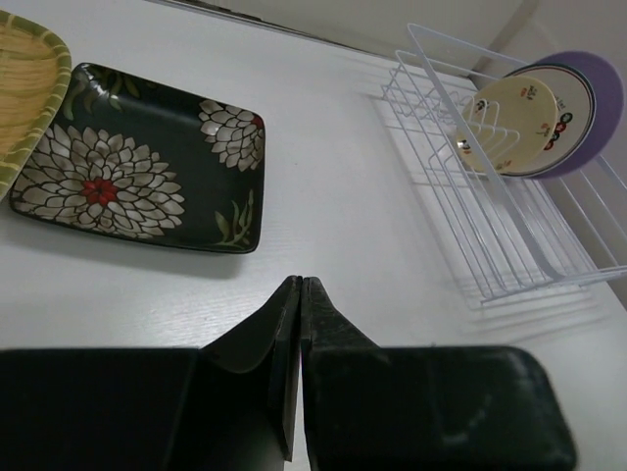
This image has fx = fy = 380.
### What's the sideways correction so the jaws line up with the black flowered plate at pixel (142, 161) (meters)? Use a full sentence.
The sideways correction needed to align the end effector with the black flowered plate at pixel (142, 161) is 0.156m left.

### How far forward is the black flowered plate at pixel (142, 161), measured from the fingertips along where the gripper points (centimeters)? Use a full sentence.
Counting only the direction the gripper points, the black flowered plate at pixel (142, 161) is ahead of the jaw tips by 20.1cm.

